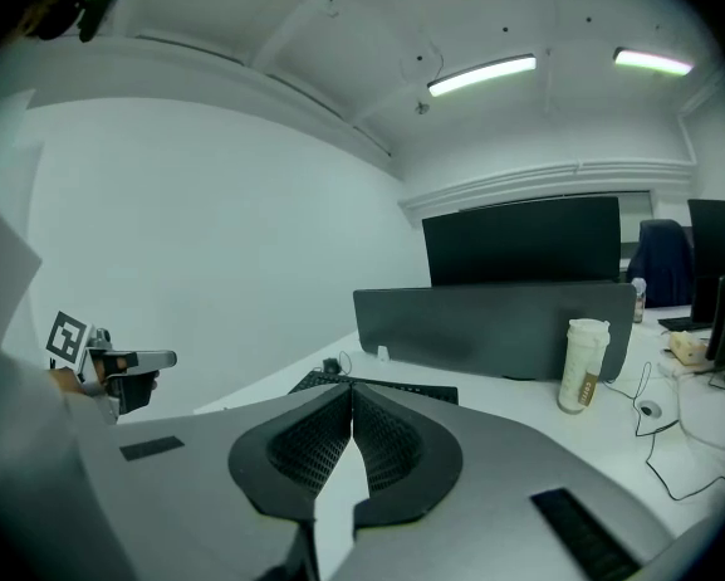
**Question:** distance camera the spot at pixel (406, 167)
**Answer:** approx. 302 centimetres

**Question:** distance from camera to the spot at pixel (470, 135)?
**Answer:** approx. 221 centimetres

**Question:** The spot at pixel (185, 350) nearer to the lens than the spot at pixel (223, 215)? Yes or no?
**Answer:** yes

